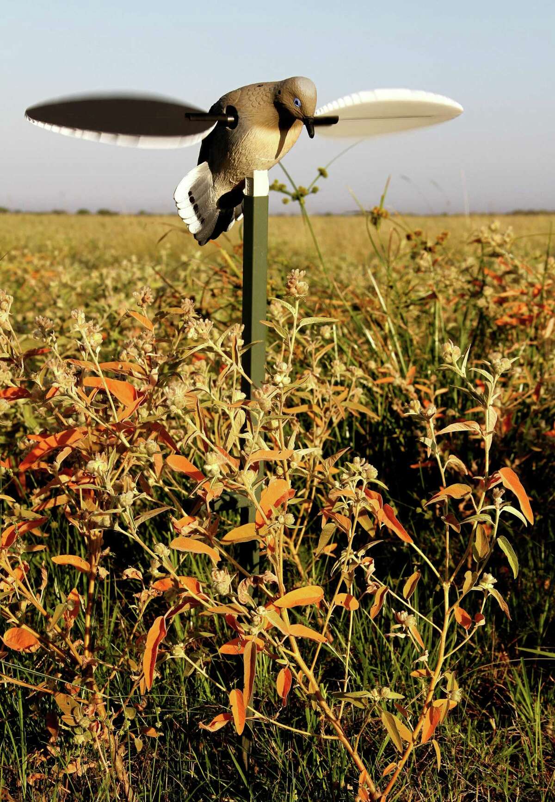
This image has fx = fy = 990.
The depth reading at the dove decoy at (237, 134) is 93.4 centimeters.
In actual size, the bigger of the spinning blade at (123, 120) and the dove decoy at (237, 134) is the dove decoy.
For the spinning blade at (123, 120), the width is 5.0 centimeters.
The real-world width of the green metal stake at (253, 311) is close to 2.2 centimeters.
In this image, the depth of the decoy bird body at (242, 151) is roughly 93.4 centimeters.
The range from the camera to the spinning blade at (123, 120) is 99.2 centimeters.
